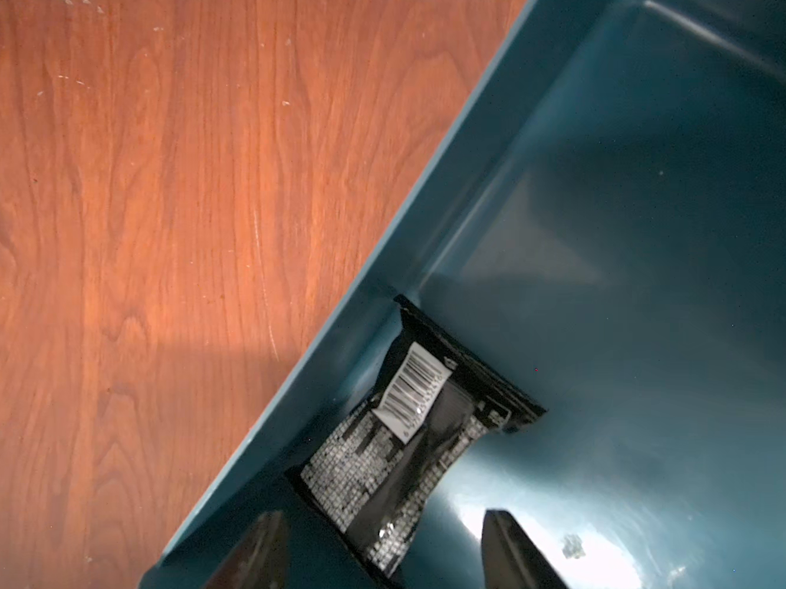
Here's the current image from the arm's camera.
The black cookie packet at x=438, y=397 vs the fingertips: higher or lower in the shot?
Higher
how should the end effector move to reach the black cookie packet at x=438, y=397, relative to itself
Right 1.3cm, up 1.5cm, forward 3.2cm
